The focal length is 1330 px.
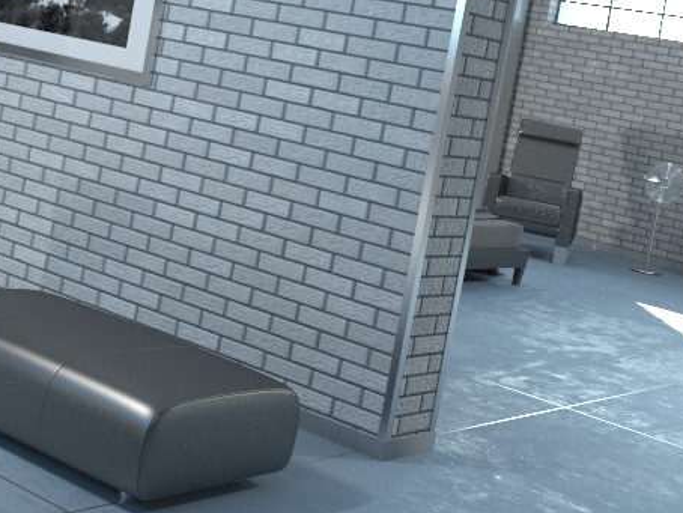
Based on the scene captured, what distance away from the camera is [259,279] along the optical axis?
16.7ft

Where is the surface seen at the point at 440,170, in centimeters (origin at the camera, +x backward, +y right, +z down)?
(-461, 34, -30)

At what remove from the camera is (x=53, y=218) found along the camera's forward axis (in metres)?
5.83

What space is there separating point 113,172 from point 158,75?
46 cm

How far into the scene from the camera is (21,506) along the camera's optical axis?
3.78 m

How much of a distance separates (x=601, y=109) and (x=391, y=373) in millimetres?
8050

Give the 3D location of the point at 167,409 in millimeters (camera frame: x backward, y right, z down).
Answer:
(-3805, -481, 423)

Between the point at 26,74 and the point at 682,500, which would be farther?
the point at 26,74

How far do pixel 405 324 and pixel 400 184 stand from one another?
0.49 m

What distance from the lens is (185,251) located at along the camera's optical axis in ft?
17.5

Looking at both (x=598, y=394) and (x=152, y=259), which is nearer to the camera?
(x=152, y=259)

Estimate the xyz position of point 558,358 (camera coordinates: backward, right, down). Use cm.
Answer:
(-703, 114, 53)

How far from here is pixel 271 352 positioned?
5063 millimetres

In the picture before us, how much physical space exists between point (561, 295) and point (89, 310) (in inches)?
200

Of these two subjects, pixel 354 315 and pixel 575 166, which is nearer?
pixel 354 315

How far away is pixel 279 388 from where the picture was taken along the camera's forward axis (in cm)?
418

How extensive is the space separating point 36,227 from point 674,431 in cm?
293

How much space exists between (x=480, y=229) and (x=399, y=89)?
420 cm

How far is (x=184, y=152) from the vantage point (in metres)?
5.34

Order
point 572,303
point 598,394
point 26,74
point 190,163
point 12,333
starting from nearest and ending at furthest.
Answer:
point 12,333, point 190,163, point 26,74, point 598,394, point 572,303

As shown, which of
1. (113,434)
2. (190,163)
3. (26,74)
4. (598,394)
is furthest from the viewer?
(598,394)

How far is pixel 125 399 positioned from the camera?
3.84 meters

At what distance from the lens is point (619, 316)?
344 inches
